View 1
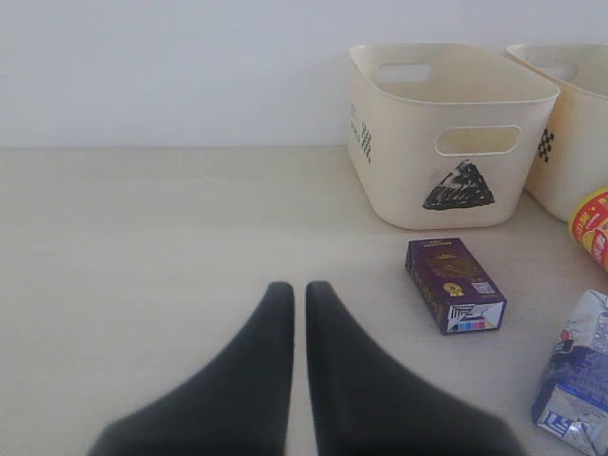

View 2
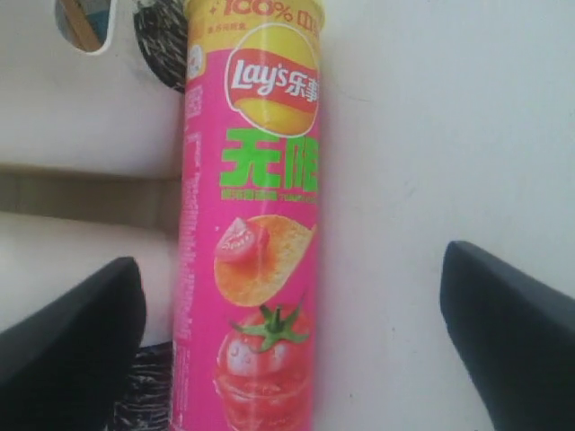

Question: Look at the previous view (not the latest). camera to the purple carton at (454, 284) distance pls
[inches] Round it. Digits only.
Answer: 15

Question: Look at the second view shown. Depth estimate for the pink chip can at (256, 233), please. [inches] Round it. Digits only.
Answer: 7

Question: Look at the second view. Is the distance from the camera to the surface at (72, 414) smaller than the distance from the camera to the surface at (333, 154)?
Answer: yes

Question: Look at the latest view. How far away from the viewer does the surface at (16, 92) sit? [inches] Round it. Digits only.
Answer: 6

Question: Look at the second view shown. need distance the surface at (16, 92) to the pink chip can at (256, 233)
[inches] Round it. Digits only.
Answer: 4

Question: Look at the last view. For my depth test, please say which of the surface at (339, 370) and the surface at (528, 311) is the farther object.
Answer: surface at (339, 370)

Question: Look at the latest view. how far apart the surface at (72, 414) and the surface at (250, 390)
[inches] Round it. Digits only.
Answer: 4

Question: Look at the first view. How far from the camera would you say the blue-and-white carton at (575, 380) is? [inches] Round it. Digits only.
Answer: 11

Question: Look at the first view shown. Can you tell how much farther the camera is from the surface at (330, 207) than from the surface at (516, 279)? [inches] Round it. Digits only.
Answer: 4

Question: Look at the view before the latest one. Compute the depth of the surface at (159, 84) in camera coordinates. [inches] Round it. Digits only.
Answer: 25

